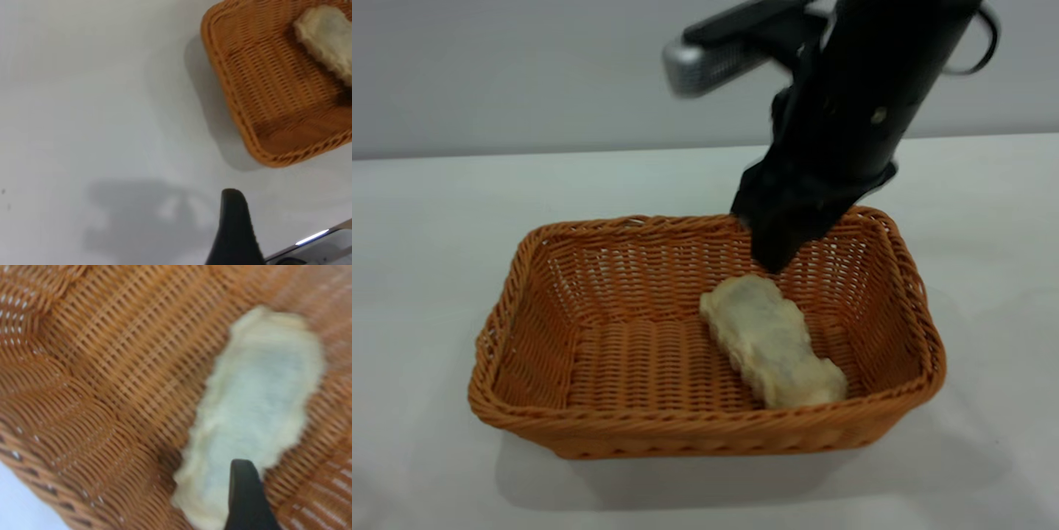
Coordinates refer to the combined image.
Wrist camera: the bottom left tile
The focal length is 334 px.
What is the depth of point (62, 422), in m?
0.21
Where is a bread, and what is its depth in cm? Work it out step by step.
Location: (259, 398)
Endpoints: (199, 404), (299, 440)
Span in the image = sqrt((299 - 199)^2 + (440 - 404)^2) = 106 px
True span ≈ 6.4 cm
Distance = focal length * true span / span in the image = 334 * 6.4 / 106 = 20.2 cm
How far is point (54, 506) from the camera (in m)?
0.18
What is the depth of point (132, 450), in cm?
24.0
